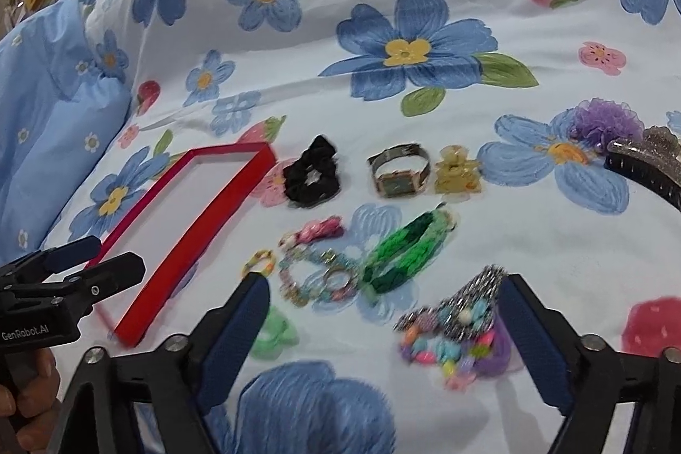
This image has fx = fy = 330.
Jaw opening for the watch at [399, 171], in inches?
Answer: 2.2 in
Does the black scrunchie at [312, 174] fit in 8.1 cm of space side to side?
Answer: yes
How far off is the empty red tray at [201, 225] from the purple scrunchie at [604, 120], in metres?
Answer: 0.422 m
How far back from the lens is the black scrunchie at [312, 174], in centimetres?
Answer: 32.0 cm
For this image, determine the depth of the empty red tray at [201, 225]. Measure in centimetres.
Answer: 29.5 cm
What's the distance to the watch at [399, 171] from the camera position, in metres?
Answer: 0.290 m
